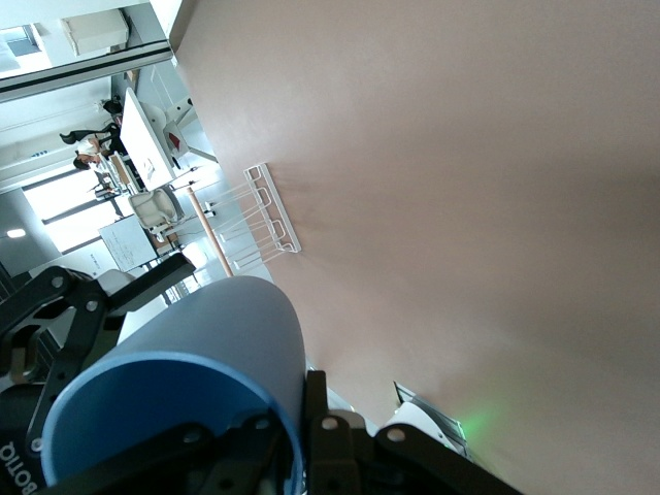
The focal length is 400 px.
<question>How much distance separates the camera from the point at [565, 385]?
Options: 470 millimeters | 278 millimeters</question>
<answer>470 millimeters</answer>
<question>Does the point at [344, 337] appear closer to the camera than the point at [529, 285] in this picture?
Options: Yes | No</question>
<answer>No</answer>
<question>how far away is the point at [457, 220] from the camera in this shot
Options: 243 millimeters | 996 millimeters | 492 millimeters</question>
<answer>492 millimeters</answer>
<question>Of the two, the point at [524, 62] and the point at [573, 464], which one is farther back?
Options: the point at [573, 464] | the point at [524, 62]</question>
<answer>the point at [573, 464]</answer>
<question>what depth is the point at [626, 257] at
Options: 342 millimeters | 157 millimeters | 33 millimeters | 72 millimeters</question>
<answer>342 millimeters</answer>
